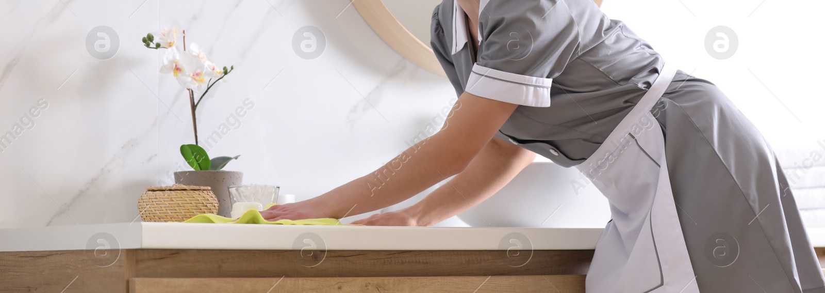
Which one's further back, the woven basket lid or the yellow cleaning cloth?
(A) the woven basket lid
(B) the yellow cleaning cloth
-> (A)
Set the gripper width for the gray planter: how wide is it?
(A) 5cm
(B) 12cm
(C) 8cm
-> (B)
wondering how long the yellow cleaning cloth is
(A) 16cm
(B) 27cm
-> (B)
